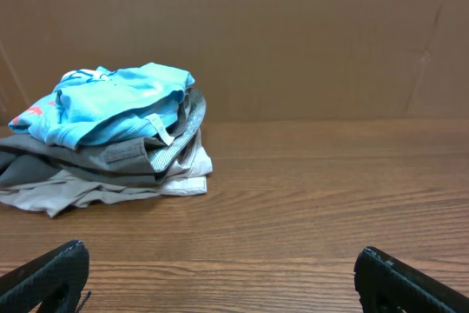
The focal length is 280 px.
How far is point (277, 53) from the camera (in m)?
0.540
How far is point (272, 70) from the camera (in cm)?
55.9
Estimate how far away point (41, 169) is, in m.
0.361
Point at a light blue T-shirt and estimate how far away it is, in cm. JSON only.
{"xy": [104, 107], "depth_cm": 34.0}
